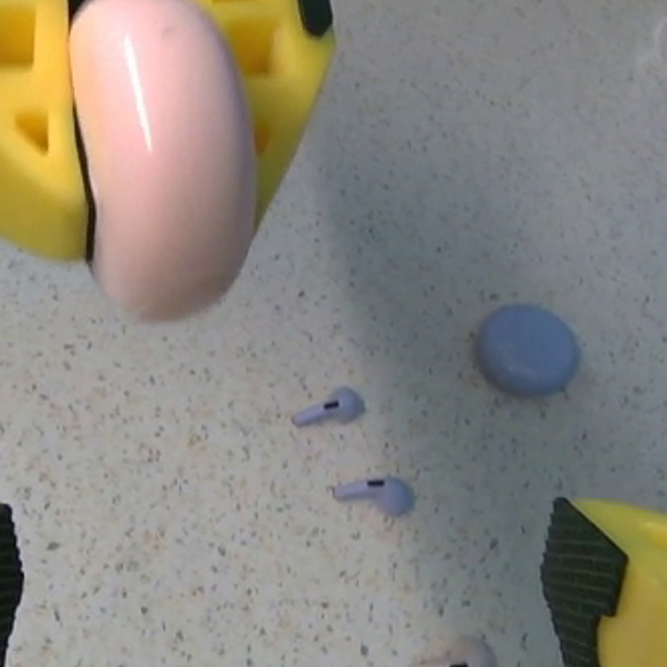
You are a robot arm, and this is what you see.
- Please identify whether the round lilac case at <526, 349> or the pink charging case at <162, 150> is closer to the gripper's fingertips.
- the pink charging case
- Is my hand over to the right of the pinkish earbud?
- no
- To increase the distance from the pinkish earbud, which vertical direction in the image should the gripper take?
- up
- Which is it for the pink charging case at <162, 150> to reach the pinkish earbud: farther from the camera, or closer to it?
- farther
